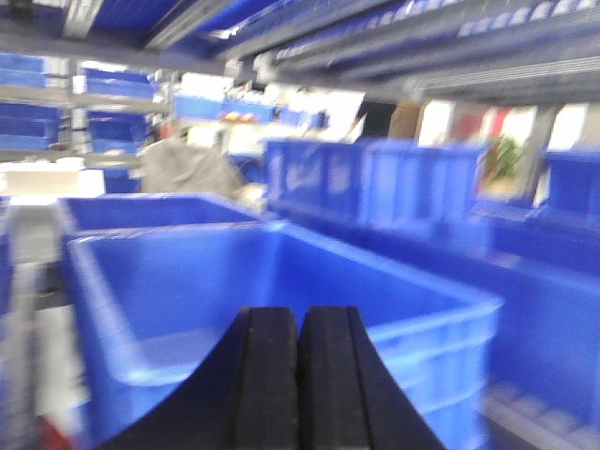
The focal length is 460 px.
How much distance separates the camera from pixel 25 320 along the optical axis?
2.450ft

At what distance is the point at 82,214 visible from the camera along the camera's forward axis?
3.160ft

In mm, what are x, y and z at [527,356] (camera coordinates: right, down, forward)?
(284, 182, 560)

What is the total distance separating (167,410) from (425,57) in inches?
36.47

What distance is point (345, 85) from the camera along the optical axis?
3.898 feet

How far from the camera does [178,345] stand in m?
0.651

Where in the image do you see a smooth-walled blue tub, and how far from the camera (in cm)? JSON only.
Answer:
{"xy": [282, 272], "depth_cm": 70.1}

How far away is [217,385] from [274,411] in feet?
0.042

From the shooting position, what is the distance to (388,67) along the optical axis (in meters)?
1.017

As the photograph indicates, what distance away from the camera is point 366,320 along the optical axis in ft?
1.709

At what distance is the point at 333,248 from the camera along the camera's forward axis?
1.928 feet

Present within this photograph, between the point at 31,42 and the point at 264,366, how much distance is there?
0.966 meters

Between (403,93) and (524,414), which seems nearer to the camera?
(524,414)

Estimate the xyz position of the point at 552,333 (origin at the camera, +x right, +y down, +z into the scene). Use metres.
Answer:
(0.298, 0.146, 0.530)

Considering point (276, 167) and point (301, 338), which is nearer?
point (301, 338)

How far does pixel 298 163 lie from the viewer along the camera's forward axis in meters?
1.022

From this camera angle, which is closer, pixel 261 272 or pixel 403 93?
pixel 261 272

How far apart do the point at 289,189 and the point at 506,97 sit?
76.2 cm
